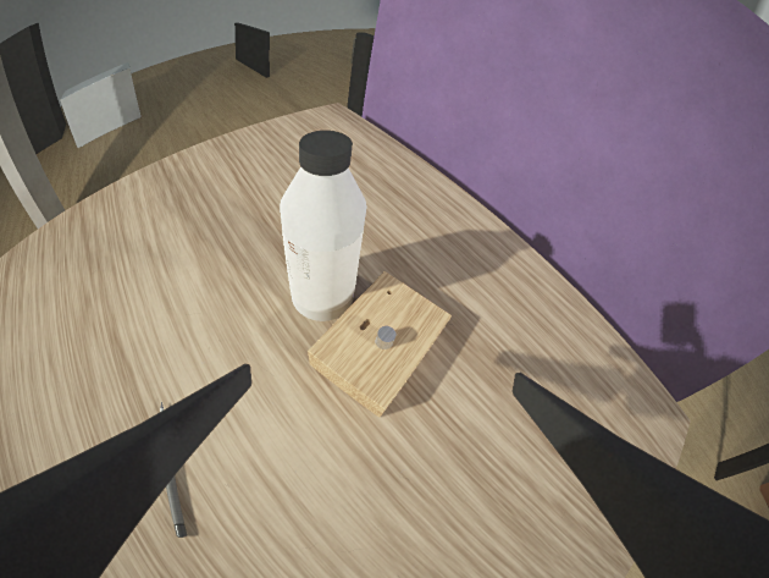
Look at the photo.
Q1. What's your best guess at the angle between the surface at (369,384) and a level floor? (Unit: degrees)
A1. 0°

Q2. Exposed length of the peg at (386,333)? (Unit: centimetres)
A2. 1.3 centimetres

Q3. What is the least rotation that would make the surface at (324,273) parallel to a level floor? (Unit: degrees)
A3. 90°

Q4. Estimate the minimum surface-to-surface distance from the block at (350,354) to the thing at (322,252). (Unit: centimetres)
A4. 0.8 centimetres

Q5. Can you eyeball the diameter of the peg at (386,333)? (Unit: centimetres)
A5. 1.3 centimetres

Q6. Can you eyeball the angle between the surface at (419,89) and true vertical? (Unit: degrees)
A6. 0°

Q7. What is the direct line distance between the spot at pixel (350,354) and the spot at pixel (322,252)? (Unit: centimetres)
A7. 7.8 centimetres

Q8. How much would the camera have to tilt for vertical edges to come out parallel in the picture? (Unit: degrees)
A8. 55°

